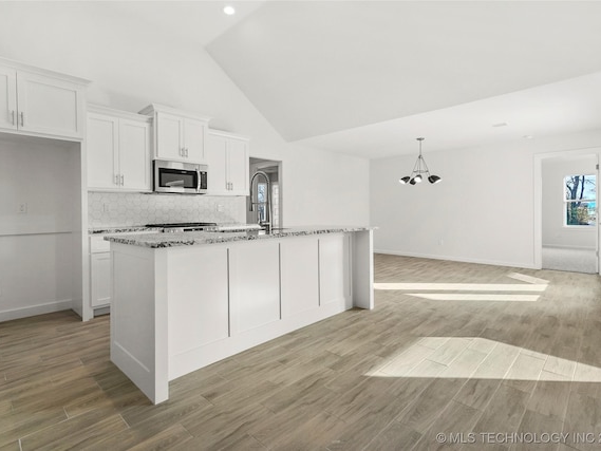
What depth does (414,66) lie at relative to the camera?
4245mm

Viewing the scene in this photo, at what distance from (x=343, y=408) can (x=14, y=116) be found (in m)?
3.72

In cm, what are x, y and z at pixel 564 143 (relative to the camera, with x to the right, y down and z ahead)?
(472, -148, 611)

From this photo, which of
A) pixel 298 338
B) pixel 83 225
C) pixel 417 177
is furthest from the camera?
pixel 417 177

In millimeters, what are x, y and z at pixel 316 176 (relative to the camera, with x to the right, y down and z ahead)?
(348, -1090, 7497)

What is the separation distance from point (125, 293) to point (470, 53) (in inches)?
166

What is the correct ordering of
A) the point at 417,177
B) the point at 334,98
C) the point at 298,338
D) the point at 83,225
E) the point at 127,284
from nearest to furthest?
1. the point at 127,284
2. the point at 298,338
3. the point at 83,225
4. the point at 334,98
5. the point at 417,177

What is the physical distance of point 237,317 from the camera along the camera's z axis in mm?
2556

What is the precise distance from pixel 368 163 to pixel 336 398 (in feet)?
25.3

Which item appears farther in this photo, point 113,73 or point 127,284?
point 113,73

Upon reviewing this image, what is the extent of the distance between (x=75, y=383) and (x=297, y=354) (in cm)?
151

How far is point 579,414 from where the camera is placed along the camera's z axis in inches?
72.3

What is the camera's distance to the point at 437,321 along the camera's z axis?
3387 mm

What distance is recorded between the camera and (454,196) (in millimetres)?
7635

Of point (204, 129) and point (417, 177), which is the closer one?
point (204, 129)

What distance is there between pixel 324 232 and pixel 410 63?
2.61 meters

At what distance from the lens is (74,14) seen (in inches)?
156

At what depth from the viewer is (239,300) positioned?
8.42 feet

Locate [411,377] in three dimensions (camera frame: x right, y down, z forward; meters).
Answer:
(0.73, 1.01, 2.24)

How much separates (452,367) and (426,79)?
3.51 metres

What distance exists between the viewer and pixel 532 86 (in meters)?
3.84

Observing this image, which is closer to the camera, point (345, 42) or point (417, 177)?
point (345, 42)

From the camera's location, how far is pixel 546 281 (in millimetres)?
5348
